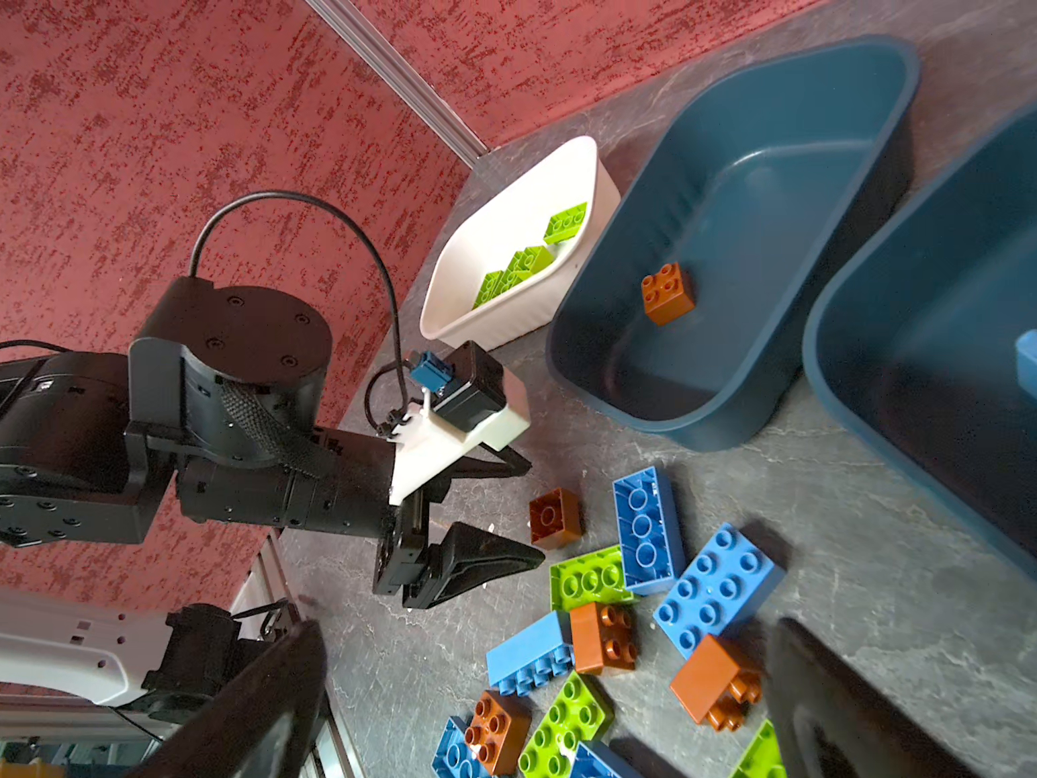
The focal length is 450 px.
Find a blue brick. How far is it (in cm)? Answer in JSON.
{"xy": [723, 589], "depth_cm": 22.8}
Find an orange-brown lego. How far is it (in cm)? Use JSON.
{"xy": [718, 681], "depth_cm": 20.3}
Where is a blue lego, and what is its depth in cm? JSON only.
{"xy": [534, 656], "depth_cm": 27.3}
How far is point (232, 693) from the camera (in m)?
0.075
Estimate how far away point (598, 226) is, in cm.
38.8
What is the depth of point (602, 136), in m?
0.549
